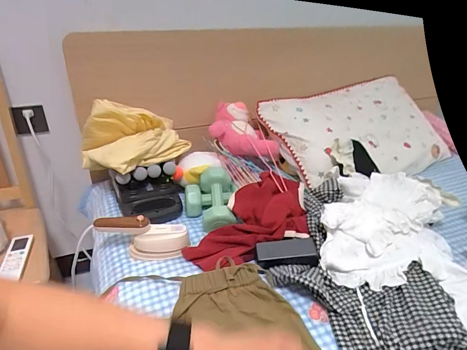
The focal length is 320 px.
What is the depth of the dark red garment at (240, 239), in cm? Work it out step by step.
Edge pixels: (182, 250), (299, 197)
True size ~ 31.1 cm
Size in pixels = sqrt((299 - 182)**2 + (250 - 197)**2) = 128 px
Depth = focal length * true size / size in pixels = 320 * 31.1 / 128 = 77.8 cm
